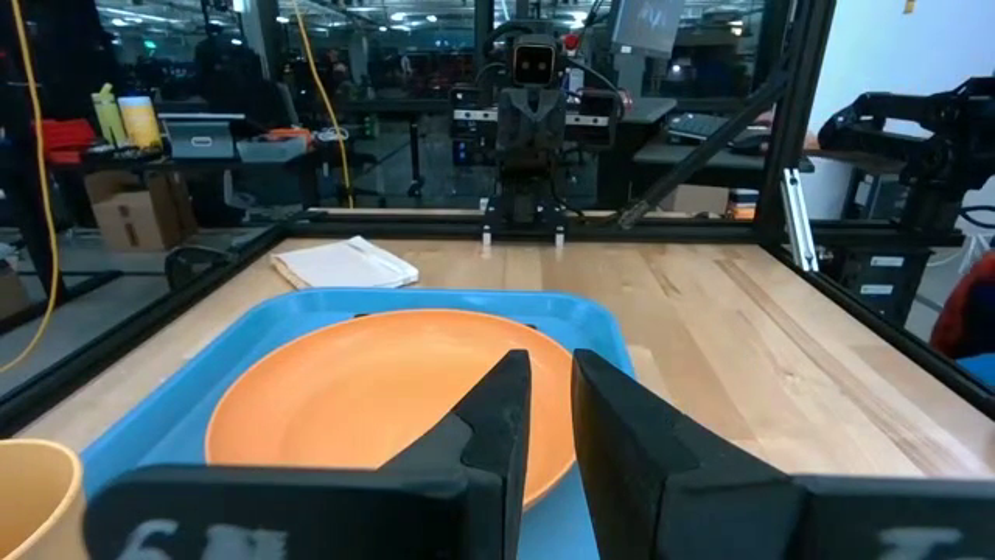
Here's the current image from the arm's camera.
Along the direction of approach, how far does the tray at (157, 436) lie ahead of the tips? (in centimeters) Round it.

about 19 cm

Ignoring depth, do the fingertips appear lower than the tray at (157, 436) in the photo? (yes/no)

no

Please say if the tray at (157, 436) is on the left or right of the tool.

left

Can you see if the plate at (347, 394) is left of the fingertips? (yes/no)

yes

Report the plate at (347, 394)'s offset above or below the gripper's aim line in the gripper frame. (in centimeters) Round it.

16 cm down

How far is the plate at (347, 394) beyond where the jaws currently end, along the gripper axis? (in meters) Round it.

about 0.25 m

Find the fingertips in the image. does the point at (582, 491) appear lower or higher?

lower

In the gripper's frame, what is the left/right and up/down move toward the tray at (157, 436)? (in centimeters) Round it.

25 cm left, then 16 cm down

